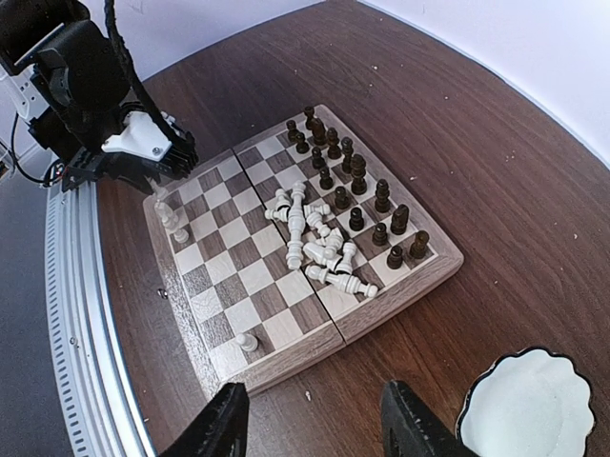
Q: Distance from the end of the fingers to the cream-white pawn at (346, 283), please. (in millimetres)
A: Around 197 millimeters.
Q: In the image from the wrist camera, what shift lines the gripper up on the white scalloped bowl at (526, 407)? (in millimetres)
A: 201 millimeters right, 158 millimeters down.
Q: How far ahead of your fingertips is the white scalloped bowl, counting only the way the gripper faces? (in millimetres)
A: Around 74 millimeters.
